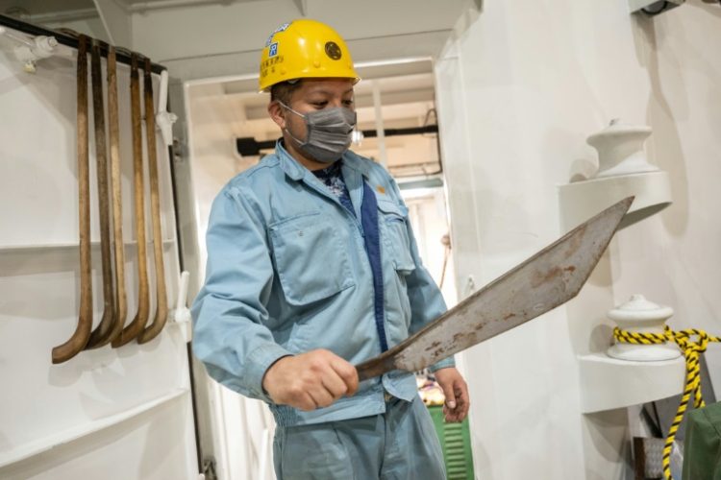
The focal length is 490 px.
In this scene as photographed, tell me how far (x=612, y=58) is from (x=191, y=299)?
171 centimetres

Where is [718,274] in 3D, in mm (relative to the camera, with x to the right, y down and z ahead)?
(1280, 122, 1749)

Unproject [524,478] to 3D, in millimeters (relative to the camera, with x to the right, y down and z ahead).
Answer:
(554, 808, 1655)

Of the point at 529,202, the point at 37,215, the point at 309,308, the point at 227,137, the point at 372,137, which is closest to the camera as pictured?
the point at 309,308

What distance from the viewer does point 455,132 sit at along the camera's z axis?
5.92 ft

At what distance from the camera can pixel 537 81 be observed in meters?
1.63

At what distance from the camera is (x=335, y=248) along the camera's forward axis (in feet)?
3.38

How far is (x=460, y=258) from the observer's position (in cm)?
179

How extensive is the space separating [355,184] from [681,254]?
1.28 m

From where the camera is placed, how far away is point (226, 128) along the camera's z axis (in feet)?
9.27

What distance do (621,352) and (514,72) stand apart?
0.96 metres

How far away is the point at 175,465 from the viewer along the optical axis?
1.66 meters

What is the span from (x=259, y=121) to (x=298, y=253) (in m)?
2.87

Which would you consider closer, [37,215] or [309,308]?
[309,308]

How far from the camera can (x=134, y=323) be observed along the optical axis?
1.48 m

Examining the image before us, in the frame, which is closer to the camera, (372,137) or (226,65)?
(226,65)

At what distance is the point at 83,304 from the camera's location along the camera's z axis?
4.37 ft

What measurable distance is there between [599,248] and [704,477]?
42cm

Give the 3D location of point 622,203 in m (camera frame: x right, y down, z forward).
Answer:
(0.42, -0.06, 0.78)

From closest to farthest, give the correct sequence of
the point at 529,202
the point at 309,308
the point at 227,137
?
the point at 309,308, the point at 529,202, the point at 227,137

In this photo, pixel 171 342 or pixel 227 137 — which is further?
pixel 227 137

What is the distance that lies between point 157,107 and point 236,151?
1.49 metres

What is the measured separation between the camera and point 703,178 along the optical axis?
1744 millimetres
